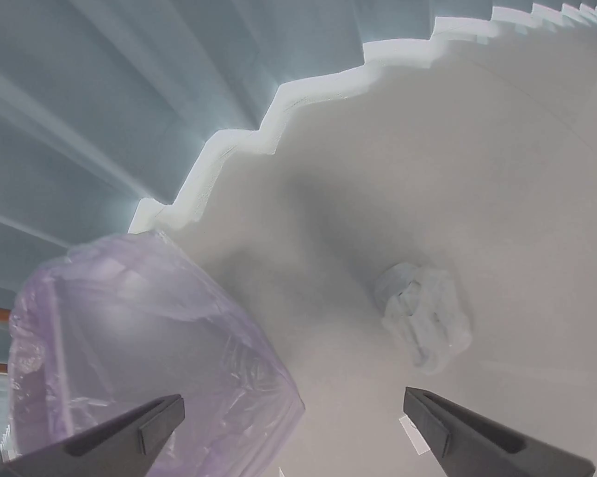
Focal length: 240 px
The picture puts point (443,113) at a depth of 336 mm.
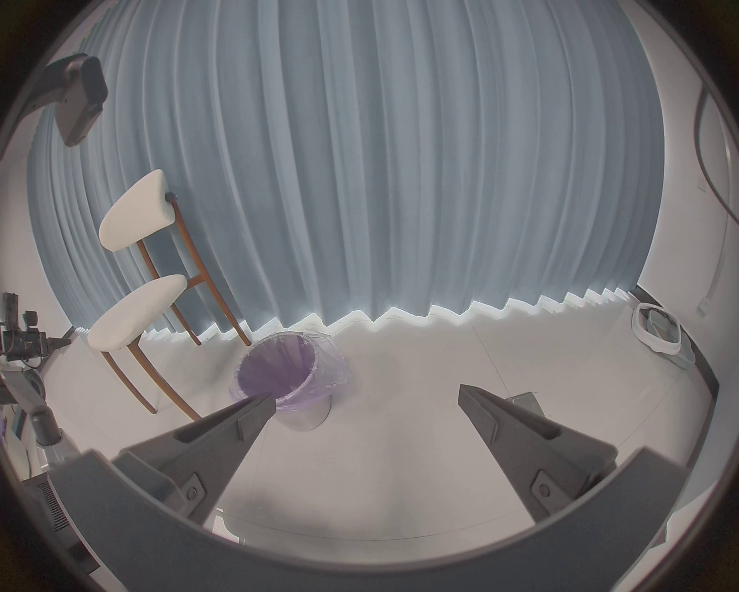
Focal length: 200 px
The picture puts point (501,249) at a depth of 713 mm.
